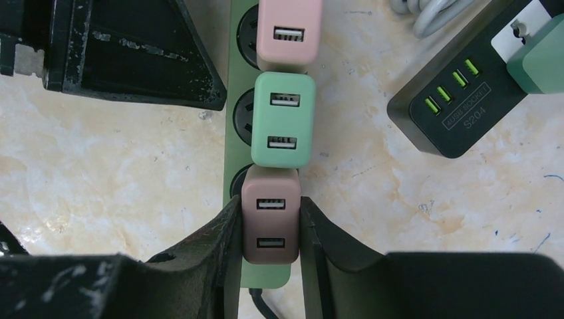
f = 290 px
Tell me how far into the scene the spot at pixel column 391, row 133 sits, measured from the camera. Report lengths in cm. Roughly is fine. 20cm
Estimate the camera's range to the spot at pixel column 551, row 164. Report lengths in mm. 211mm
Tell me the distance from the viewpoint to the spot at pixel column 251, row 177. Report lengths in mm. 124mm
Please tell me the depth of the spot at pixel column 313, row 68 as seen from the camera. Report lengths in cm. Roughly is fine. 19cm
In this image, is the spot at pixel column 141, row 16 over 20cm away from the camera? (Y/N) N
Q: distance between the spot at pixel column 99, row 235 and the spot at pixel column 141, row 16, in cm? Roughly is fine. 16cm
